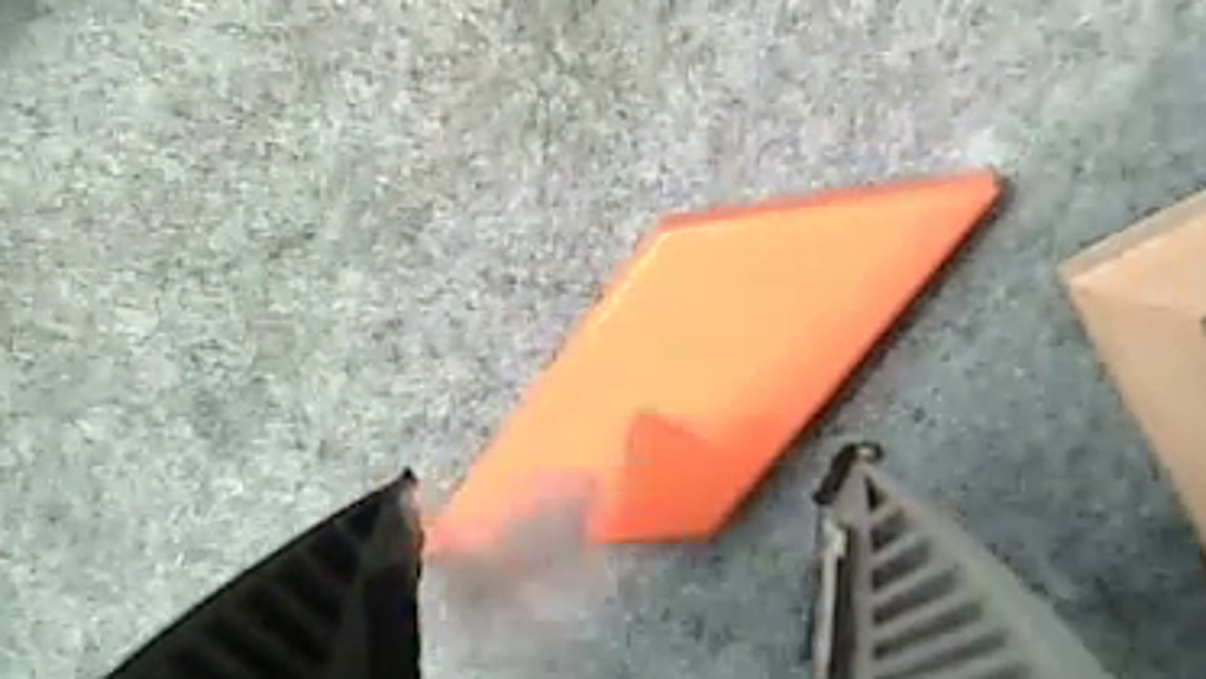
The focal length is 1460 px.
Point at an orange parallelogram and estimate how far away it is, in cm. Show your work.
Position in the image: (742, 312)
Edge pixels: (618, 278), (797, 431)
Apparent size = √((797 − 618)² + (431 − 278)²) = 235 px
Real size ≈ 2.5 cm
Depth = focal length × real size / apparent size = 1460 × 2.5 / 235 = 15.5 cm
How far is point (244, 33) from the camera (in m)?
0.166
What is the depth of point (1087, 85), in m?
0.149
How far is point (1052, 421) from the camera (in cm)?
15.7
